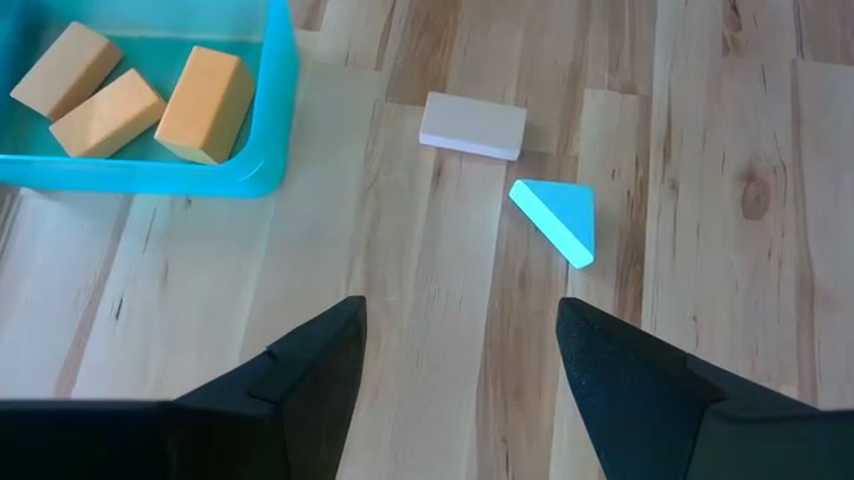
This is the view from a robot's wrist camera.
Prompt: Plotting raw top-origin pixel (x, y) centers on a standard y-up chart, which point sits nearer the chart's top, the tan bar near 198,107 or the teal wedge near 559,220?
Response: The teal wedge.

Prompt: Rotate the picture so its right edge becomes the top. Is the teal wedge near 559,220 now below or above the tan bar near 198,107?
Response: Above.

Prompt: Scanning upward from the bottom edge of the image, which of the tan bar near 198,107 or the teal wedge near 559,220 do you hit first?
Response: The teal wedge.

Prompt: Does the tan bar near 198,107 sit sideways between the teal wedge near 559,220 and the image's left edge?
Response: Yes.

